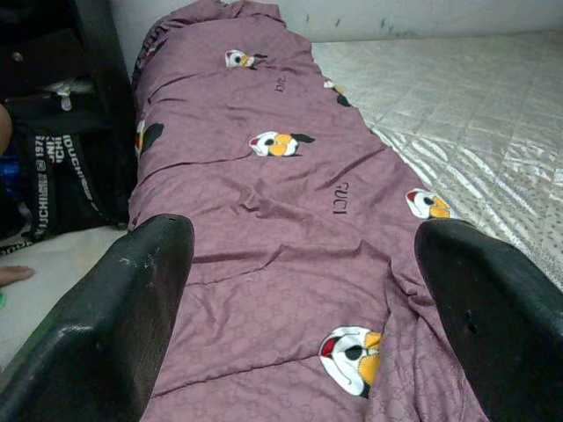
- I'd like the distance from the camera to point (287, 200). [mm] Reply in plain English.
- Around 601 mm.
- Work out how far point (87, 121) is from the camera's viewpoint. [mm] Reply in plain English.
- Maybe 990 mm.
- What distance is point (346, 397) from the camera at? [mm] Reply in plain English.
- About 365 mm from the camera.
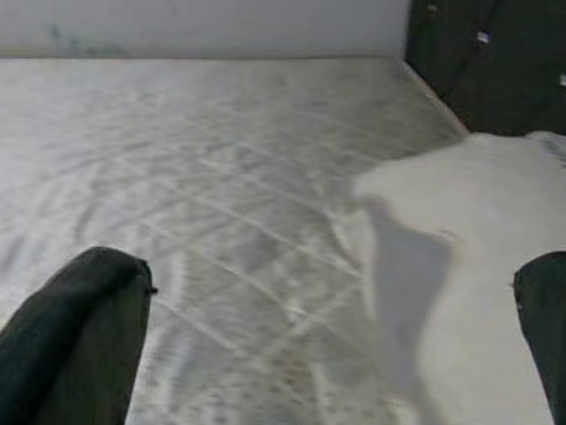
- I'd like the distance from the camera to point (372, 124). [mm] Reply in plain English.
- Around 1086 mm.
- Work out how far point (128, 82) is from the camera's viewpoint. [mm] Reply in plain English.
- Maybe 1254 mm.
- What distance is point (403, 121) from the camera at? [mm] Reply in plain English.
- About 1100 mm from the camera.
